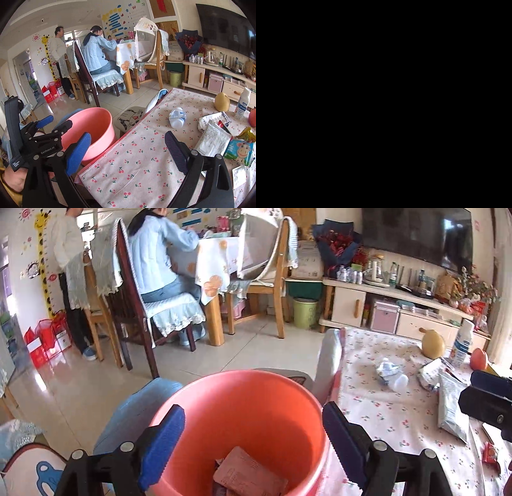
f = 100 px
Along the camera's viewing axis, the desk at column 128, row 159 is 23 centimetres out.
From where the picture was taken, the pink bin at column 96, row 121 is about 40 centimetres away.
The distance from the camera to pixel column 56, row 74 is 235 centimetres.
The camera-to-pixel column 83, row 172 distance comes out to 20 centimetres.
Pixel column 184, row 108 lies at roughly 35 centimetres from the camera.
